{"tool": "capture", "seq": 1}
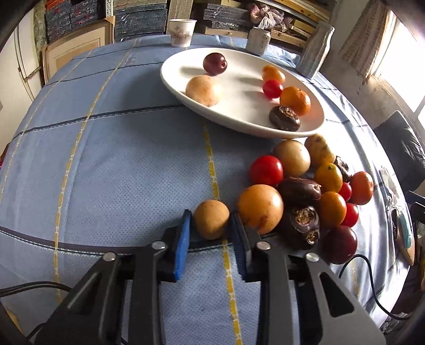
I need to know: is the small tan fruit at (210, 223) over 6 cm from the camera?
Yep
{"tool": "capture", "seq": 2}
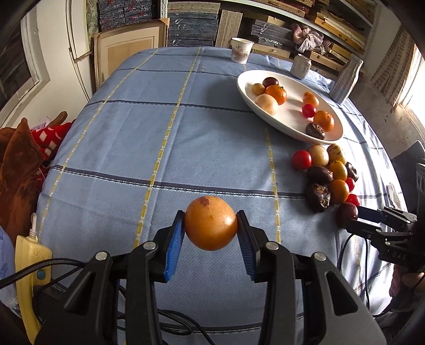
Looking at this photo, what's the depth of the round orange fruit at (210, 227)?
10.0 cm
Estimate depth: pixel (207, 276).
14.3 cm
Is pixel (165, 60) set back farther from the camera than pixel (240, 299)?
Yep
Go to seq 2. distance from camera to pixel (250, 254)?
7.7 cm
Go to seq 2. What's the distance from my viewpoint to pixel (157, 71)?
35.0 cm
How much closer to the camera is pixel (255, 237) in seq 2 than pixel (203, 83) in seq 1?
7.3 cm
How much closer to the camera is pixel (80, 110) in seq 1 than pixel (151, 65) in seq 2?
20.0 cm
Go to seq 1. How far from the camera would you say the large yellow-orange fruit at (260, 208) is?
11.1 cm
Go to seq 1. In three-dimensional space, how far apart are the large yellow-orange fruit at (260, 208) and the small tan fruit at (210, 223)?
3.7 cm
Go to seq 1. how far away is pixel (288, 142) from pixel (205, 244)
12.4 cm
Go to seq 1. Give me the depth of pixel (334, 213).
11.5 cm
